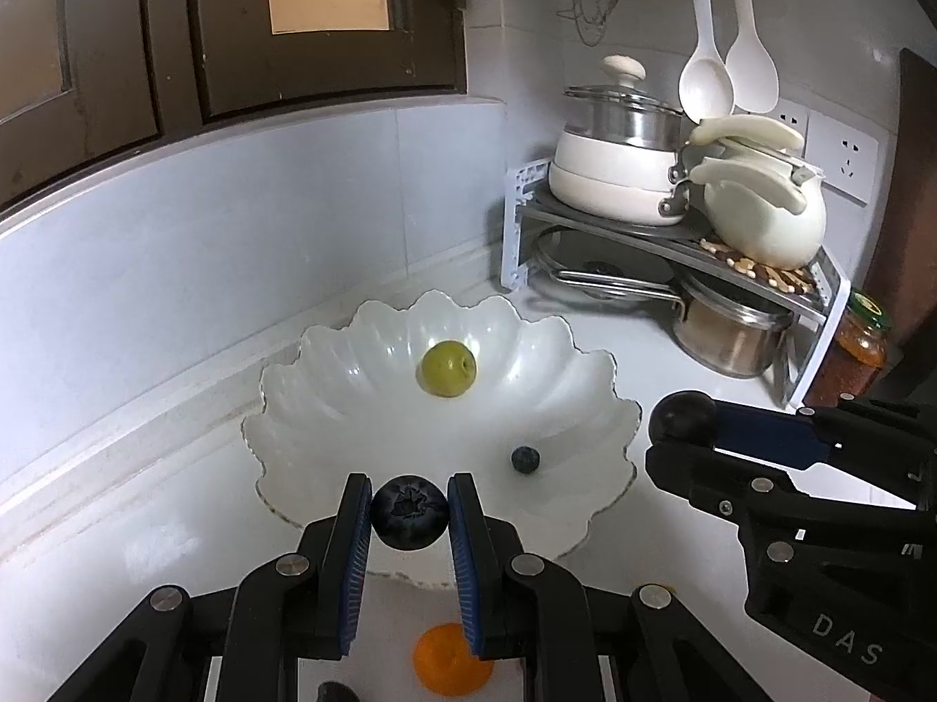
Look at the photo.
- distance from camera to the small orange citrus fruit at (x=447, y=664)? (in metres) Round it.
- 0.18m
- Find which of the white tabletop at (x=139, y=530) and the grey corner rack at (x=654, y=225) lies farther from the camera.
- the grey corner rack
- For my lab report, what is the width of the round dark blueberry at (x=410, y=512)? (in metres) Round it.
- 0.02m
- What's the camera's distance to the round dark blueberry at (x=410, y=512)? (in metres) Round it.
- 0.11m
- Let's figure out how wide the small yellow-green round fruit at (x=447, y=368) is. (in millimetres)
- 52mm
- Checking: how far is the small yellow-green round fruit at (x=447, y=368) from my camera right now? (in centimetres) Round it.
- 36cm
